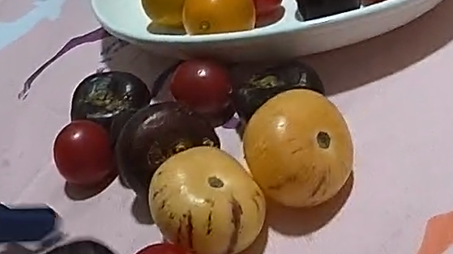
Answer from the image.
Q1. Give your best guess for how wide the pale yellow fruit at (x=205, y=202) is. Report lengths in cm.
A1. Around 3.6 cm

